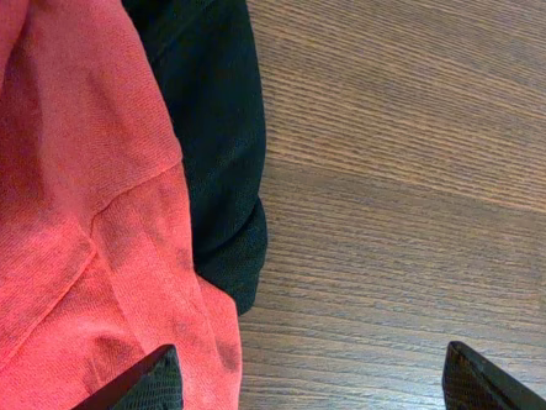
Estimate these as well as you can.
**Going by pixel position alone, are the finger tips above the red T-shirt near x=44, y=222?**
no

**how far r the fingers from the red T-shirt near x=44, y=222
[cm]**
10.2

